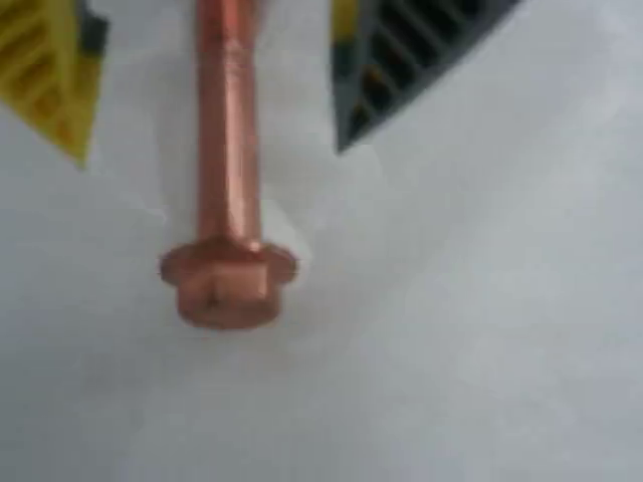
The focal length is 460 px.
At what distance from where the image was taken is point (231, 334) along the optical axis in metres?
0.170

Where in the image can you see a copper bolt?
(228, 211)
